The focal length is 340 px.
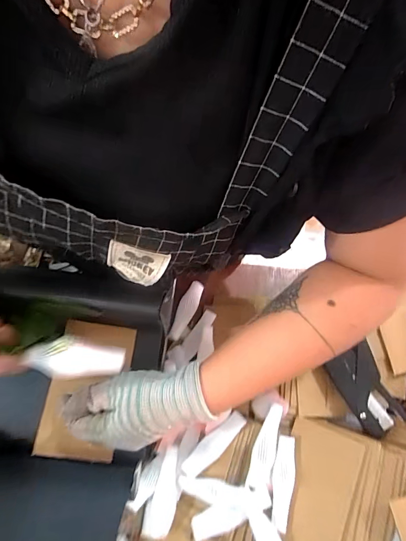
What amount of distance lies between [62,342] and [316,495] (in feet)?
1.029

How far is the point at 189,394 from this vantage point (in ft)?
0.898

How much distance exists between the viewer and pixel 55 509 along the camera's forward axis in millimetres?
247

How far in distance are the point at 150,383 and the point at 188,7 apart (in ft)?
0.841

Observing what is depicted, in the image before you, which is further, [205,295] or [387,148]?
[205,295]

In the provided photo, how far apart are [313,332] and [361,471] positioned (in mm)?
193

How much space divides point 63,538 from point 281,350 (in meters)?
0.204

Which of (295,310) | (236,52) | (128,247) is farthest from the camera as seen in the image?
(295,310)

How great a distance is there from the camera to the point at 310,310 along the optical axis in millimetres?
280

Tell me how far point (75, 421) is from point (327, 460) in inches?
10.83

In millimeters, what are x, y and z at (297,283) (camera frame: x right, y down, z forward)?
(86, 12, 305)

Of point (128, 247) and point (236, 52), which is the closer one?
point (236, 52)

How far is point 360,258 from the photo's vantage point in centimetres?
26.4

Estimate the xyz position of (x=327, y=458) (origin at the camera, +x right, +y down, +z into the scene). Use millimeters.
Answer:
(139, 211, 375)

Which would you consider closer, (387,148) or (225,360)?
(387,148)

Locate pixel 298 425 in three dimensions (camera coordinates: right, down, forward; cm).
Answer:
(11.5, 18.7, 40.5)

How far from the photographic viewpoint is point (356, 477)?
0.352m

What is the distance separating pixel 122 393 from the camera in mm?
286

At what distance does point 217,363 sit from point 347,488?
0.701 ft

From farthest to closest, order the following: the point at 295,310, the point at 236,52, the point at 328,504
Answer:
1. the point at 328,504
2. the point at 295,310
3. the point at 236,52

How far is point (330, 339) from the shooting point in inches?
10.79

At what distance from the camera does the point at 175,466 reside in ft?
1.301

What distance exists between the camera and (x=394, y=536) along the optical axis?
0.310m
